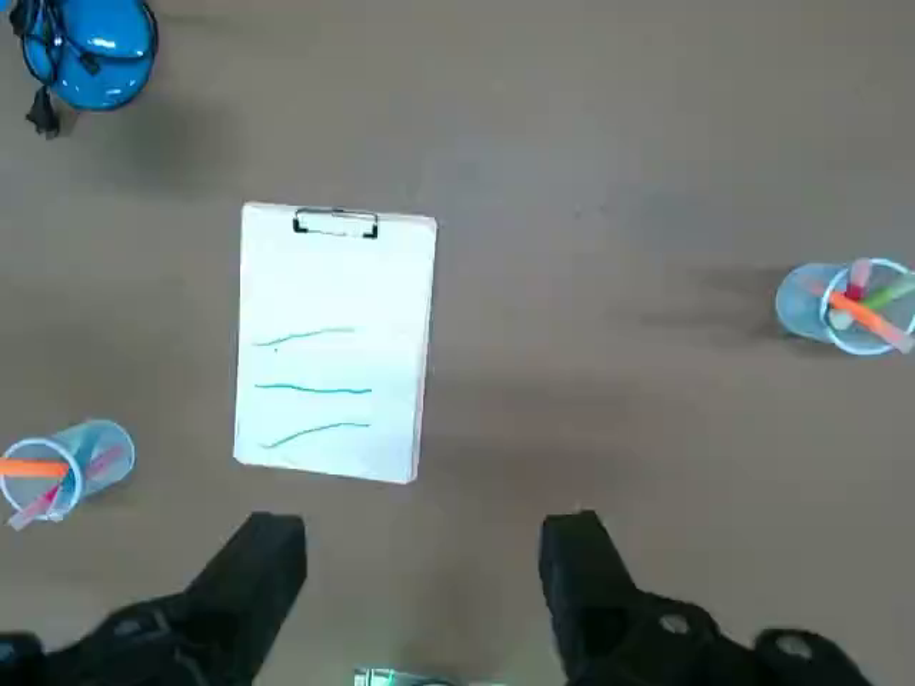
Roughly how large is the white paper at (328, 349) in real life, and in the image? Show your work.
Physical size ≈ 27.8 cm
Endpoints: (319, 470), (338, 236)
Apparent size = √((338 − 319)² + (470 − 236)²) = 235 px
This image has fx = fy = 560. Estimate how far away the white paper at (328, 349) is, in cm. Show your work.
Depth = focal length × physical size / apparent size = 560 × 27.8 / 235 = 66.2 cm
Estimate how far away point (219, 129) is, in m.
0.61
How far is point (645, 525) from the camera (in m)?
0.65
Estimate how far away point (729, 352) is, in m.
0.61
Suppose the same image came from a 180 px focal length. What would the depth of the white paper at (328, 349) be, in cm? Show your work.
Depth = focal length × physical size / apparent size = 180 × 27.8 / 235 = 21.3 cm
